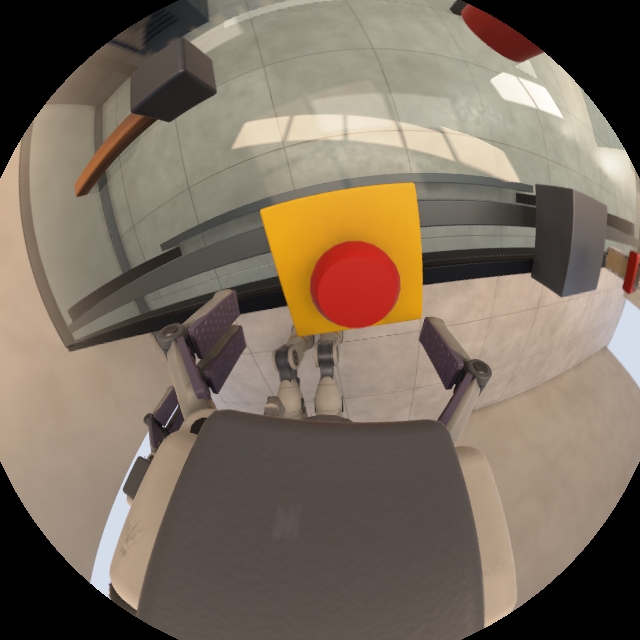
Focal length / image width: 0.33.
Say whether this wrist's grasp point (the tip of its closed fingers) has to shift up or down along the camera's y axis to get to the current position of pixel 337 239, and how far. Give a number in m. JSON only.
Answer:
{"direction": "up", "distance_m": 0.058}

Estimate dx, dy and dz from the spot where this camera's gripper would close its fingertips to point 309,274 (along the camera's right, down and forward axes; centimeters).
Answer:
(-1.5, -3.6, 2.0)

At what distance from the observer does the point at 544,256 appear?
136 millimetres

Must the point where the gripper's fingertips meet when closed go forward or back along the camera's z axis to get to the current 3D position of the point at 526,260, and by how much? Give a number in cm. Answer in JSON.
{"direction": "forward", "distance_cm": 2.9}

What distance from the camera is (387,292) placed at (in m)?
0.102

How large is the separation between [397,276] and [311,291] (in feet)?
0.152

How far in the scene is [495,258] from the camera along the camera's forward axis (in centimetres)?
17.6

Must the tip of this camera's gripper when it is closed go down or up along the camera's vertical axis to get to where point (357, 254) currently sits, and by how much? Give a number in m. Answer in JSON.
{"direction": "up", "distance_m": 0.034}

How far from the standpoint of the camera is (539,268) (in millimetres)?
149

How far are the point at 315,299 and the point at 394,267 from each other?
45 mm

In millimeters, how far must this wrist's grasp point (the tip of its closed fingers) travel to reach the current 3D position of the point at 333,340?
774

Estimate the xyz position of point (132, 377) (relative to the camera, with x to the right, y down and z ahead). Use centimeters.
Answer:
(-129.3, 39.7, 100.8)

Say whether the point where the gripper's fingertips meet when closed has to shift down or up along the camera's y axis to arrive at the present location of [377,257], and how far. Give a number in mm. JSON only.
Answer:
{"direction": "up", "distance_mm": 33}

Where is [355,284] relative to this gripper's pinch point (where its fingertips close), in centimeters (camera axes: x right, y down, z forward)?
(1.0, -2.0, -3.1)

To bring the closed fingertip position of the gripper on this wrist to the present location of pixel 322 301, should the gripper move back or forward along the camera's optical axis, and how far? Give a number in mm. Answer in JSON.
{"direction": "back", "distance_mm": 25}

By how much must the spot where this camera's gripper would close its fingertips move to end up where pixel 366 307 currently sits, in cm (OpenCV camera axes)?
(1.7, -0.9, -2.5)

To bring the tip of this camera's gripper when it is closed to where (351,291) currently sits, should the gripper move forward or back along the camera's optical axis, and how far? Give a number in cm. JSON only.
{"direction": "back", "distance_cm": 2.9}

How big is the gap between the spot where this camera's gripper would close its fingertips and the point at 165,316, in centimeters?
25.2

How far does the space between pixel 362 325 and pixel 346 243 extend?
1.75 inches

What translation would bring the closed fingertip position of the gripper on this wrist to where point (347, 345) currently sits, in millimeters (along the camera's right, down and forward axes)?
(160, 153, 1137)
